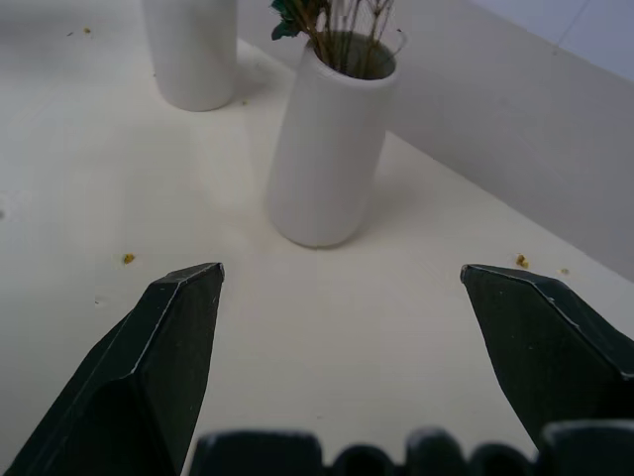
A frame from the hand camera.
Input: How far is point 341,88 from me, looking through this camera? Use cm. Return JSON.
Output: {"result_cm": 22.3}
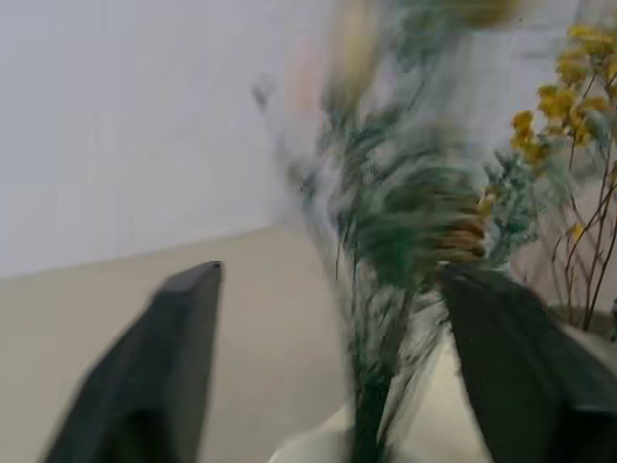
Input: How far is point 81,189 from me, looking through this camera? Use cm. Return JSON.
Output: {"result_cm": 48.9}
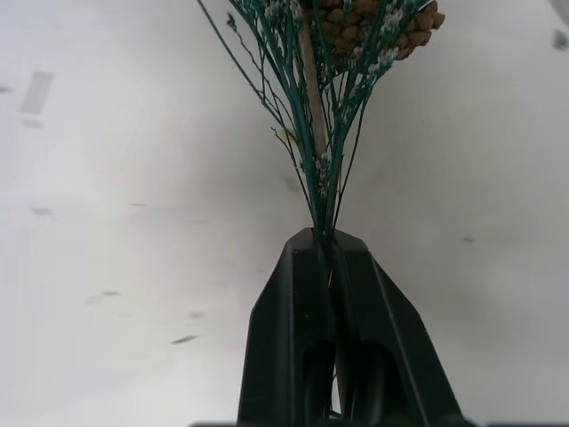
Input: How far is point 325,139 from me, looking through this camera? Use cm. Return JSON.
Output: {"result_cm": 9.6}
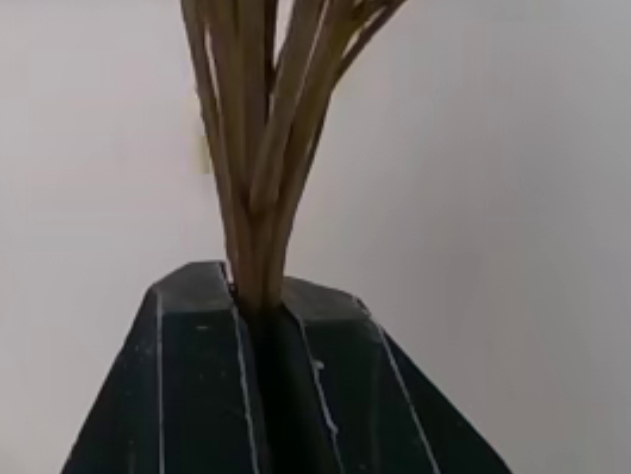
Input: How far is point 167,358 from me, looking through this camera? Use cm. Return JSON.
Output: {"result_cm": 7.3}
